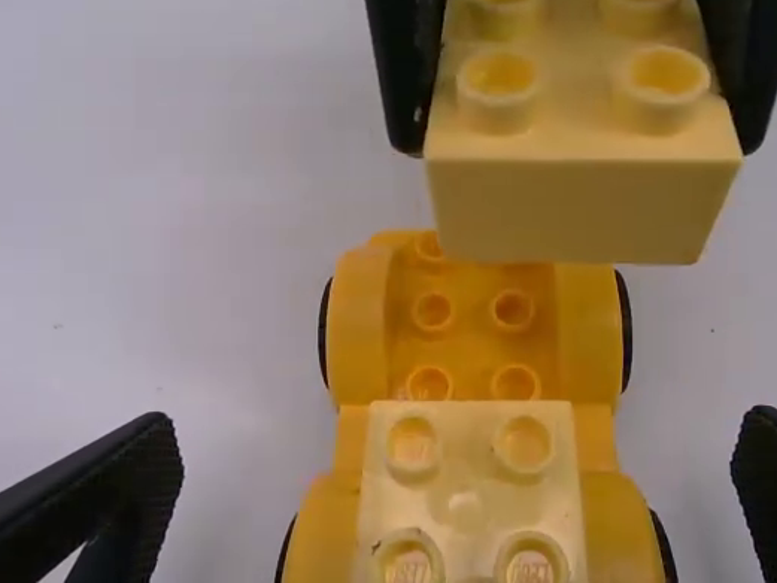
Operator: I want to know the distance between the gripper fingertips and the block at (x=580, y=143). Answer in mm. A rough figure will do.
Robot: 57 mm
